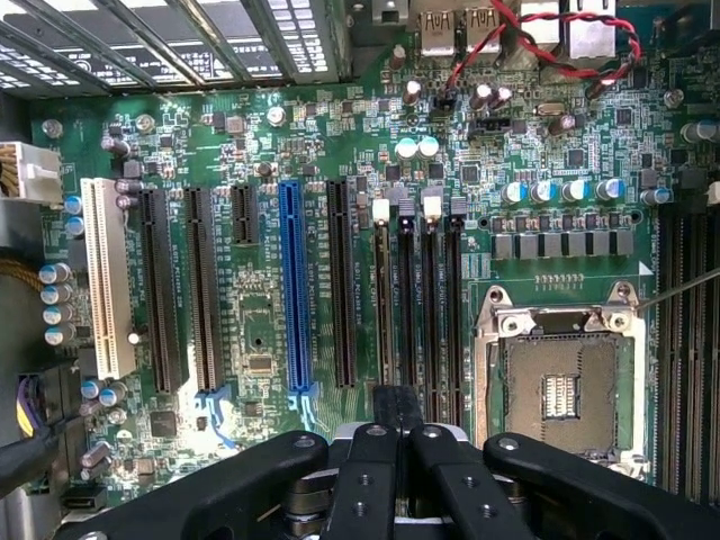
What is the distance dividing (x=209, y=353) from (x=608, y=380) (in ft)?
0.590

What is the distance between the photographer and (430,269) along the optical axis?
19.5 cm

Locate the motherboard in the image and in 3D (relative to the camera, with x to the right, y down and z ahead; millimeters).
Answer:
(260, 339), at (-45, 29, 203)

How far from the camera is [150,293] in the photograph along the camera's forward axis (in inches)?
7.62

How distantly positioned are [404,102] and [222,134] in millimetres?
82

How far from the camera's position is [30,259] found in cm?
19.7

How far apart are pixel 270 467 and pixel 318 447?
1.3 cm

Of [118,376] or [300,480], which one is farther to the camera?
[118,376]

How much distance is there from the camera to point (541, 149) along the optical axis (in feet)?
0.631

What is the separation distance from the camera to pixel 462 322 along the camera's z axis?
198 mm

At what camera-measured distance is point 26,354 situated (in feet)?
0.643

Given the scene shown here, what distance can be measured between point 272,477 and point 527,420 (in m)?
0.146

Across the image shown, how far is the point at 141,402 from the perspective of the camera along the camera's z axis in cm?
20.7

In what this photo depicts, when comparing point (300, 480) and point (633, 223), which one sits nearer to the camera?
point (300, 480)

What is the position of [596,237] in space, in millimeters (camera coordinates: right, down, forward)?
(103, -16, 190)

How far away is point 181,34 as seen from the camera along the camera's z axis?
18.5 centimetres

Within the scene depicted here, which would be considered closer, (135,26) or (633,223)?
(135,26)

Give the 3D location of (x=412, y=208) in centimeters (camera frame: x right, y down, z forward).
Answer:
(2.2, -2.7, 18.1)
